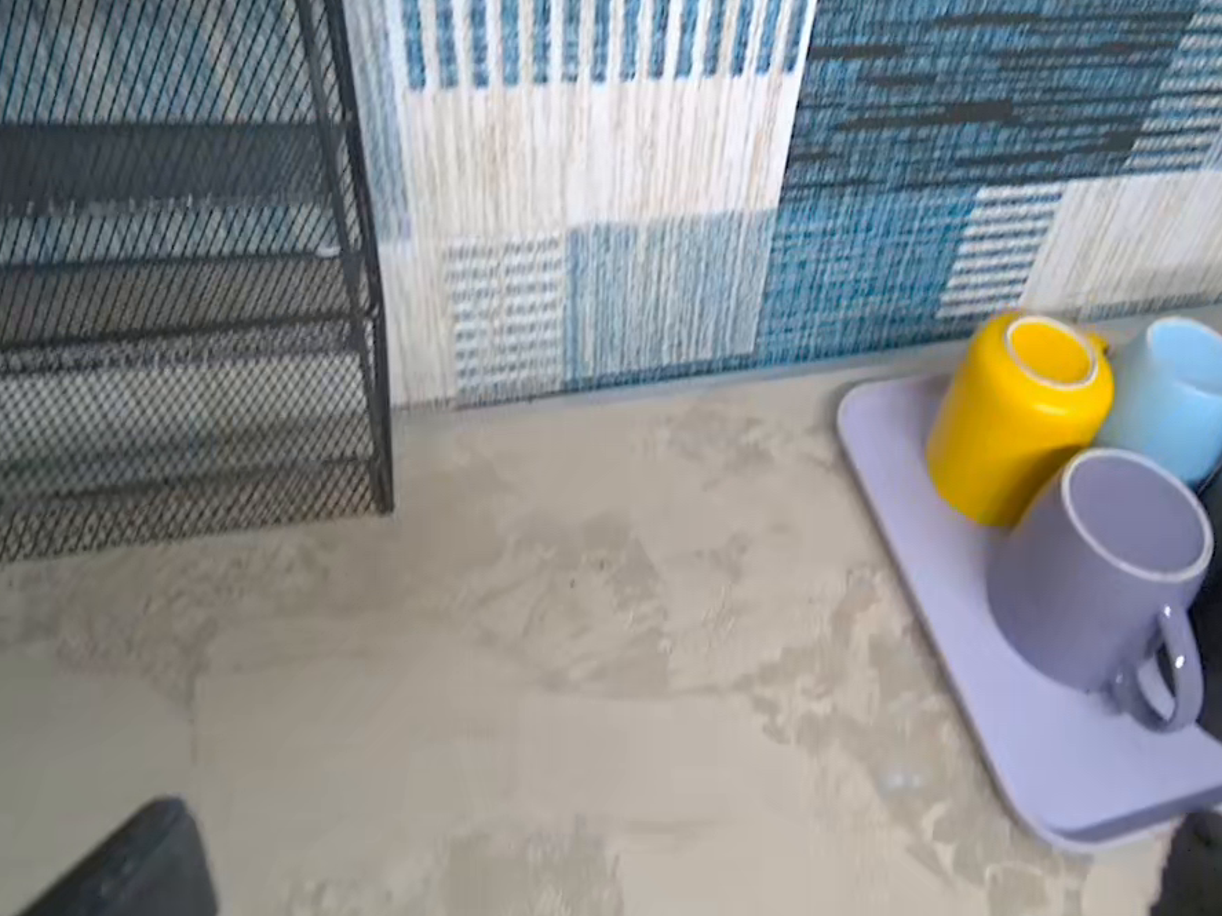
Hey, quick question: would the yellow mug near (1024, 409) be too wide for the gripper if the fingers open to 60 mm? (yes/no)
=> yes
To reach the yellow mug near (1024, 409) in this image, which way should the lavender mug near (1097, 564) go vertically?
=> up
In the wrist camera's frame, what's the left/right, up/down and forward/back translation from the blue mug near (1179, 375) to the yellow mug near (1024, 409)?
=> 87 mm to the left, then 17 mm down, then 7 mm back
